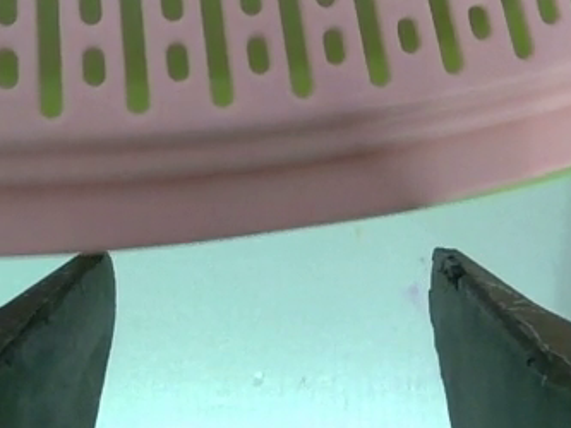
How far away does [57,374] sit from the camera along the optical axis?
4.36 inches

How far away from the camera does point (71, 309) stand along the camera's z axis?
11.9cm

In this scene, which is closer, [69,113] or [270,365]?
[69,113]

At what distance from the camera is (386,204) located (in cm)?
13.7

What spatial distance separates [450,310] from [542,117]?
0.040 metres

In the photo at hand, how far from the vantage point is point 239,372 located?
23.1 cm

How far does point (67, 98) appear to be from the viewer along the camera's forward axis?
11.4 centimetres

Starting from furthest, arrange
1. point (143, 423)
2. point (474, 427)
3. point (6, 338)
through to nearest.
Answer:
point (143, 423), point (474, 427), point (6, 338)

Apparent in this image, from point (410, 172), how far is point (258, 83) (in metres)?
0.034

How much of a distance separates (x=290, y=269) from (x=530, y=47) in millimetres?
119

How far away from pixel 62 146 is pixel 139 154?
12 millimetres

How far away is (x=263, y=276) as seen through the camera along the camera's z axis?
22.8cm

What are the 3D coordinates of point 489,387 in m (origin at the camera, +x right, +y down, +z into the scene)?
(0.030, 0.025, 0.109)

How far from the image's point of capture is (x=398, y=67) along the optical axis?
124mm

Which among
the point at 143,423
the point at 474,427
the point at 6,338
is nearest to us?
the point at 6,338

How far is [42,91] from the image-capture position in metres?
0.113

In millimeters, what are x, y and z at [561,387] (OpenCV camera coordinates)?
(30, 19, 83)

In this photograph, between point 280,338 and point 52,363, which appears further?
point 280,338

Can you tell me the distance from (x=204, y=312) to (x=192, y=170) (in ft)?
0.364

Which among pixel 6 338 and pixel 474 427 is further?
pixel 474 427

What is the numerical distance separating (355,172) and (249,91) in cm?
2.5

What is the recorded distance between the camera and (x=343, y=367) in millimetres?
239

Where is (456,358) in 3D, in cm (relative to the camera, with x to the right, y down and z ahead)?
(2.9, 2.5, 12.8)
